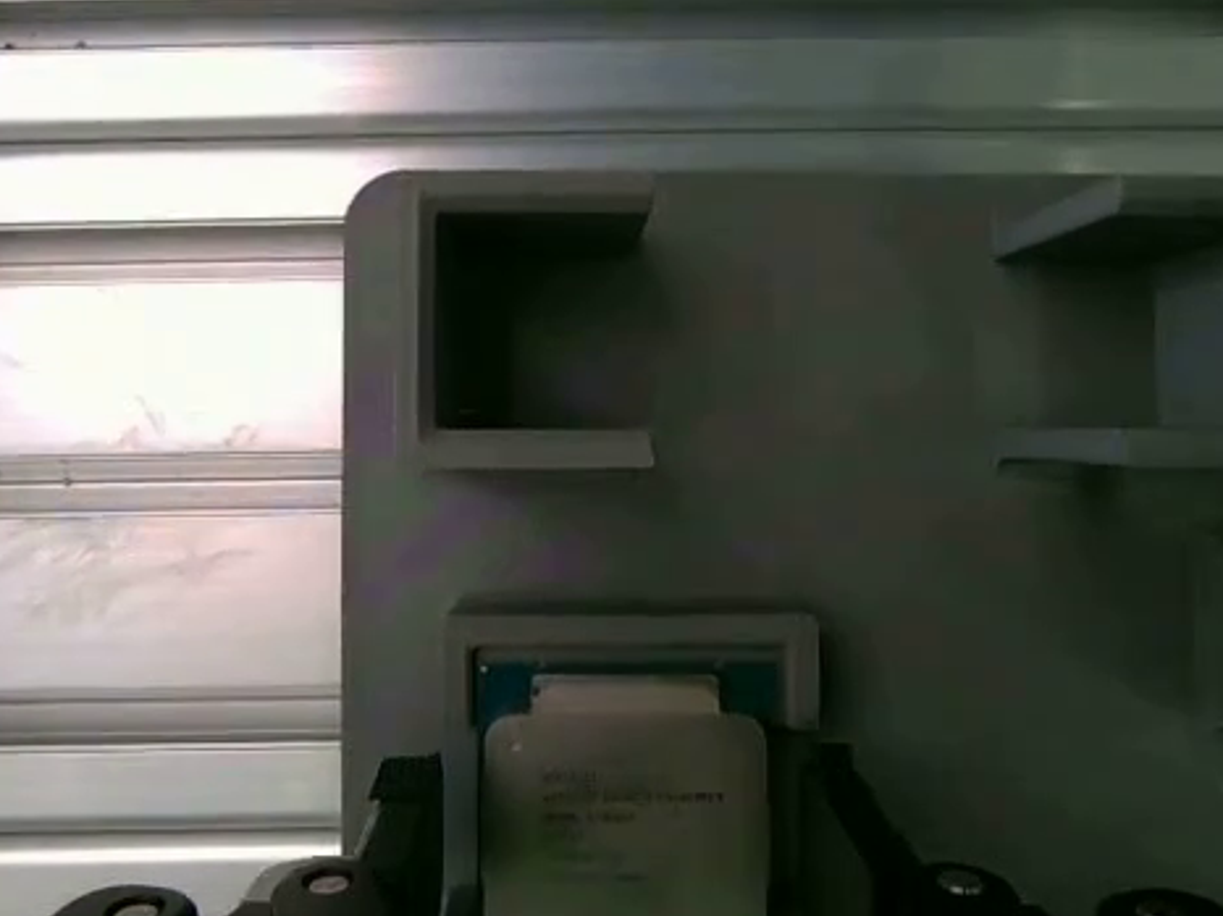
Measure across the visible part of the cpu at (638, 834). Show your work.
Physical size: about 4.3 cm
Endpoints: (478, 834), (770, 834)
Size in the image = 770 - 478 = 292 px
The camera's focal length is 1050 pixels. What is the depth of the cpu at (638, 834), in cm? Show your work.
Distance = focal length * physical size / size in the image = 1050 * 4.3 / 292 = 15.5 cm
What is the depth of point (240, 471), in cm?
17.8
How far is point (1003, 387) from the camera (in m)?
0.172
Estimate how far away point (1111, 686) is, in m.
0.171
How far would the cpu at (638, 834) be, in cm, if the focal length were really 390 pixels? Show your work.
Distance = focal length * physical size / size in the image = 390 * 4.3 / 292 = 5.7 cm
